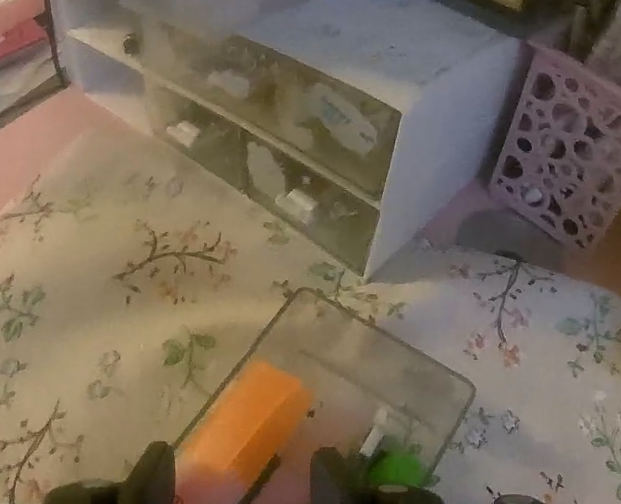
Taking 35 cm as the threshold, is pixel (21,197) beyond it from the camera? Write 1 for yes and 0 for no.
0
Taking 20 cm as the threshold, is pixel (148,47) beyond it from the camera? Write 1 for yes and 0 for no.
1
Taking 51 cm as the threshold, is pixel (215,151) beyond it from the camera? Write 1 for yes and 0 for no.
0
